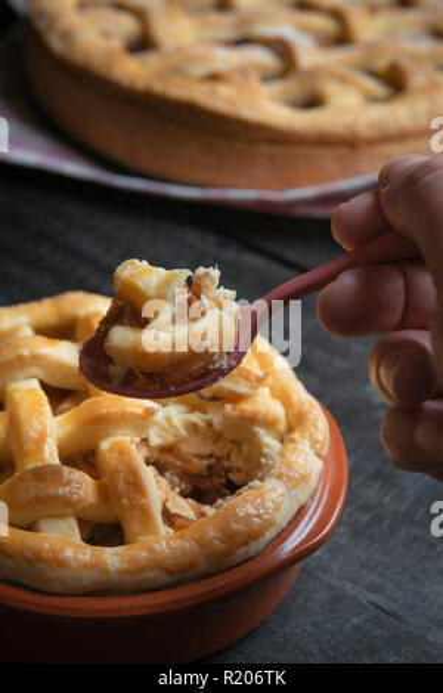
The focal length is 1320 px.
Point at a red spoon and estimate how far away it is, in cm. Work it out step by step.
Pixel: (248, 319)
Edges: (101, 387), (411, 243)
Apparent size = sqrt((411 - 101)^2 + (387 - 243)^2) = 342 px
Physical size: about 8.7 cm
Distance from the camera = focal length * physical size / apparent size = 1320 * 8.7 / 342 = 33.6 cm
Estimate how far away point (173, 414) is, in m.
0.373
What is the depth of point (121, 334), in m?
0.328
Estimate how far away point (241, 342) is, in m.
0.337
